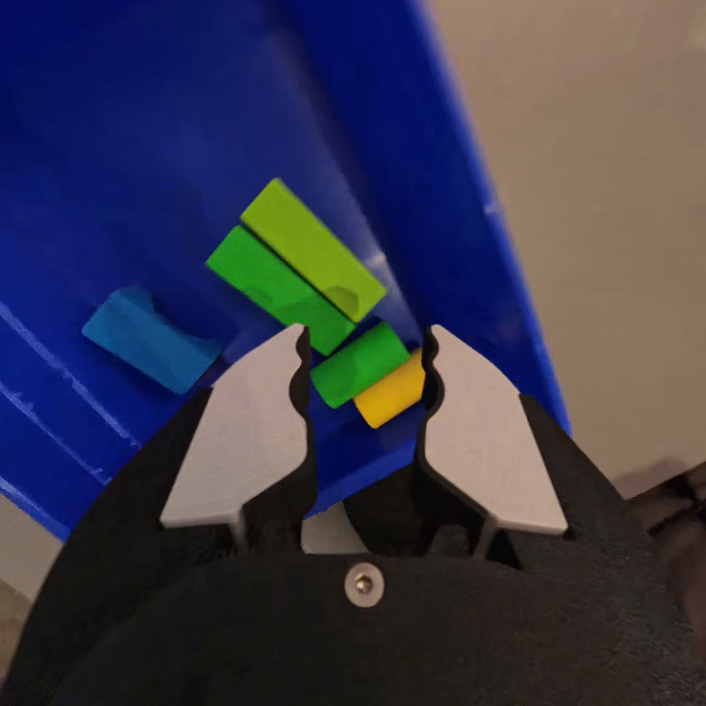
[INFO] the spot at pixel 371,285 vs the spot at pixel 150,503 farther: spot at pixel 371,285
[INFO] foreground pick, the spot at pixel 606,155 vs the spot at pixel 266,376: spot at pixel 266,376
[INFO] front-most of the spot at pixel 457,427, the spot at pixel 437,327: spot at pixel 457,427
[INFO] the spot at pixel 577,240 depth (from camera) (cm): 23
[INFO] 3D dist the spot at pixel 150,503 to the spot at pixel 457,427 (cm): 7
